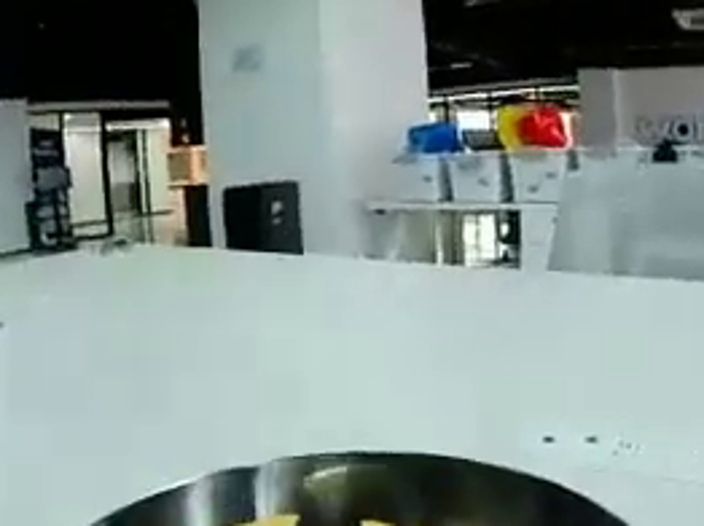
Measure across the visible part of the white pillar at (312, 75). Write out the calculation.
Actual size ≈ 135.2 cm
Opposite edges: (203, 81), (426, 70)
Size in pixels = √((426 - 203)² + (81 - 70)²) = 223 px
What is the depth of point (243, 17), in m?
3.041
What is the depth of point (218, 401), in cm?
51.8
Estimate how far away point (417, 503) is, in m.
0.211
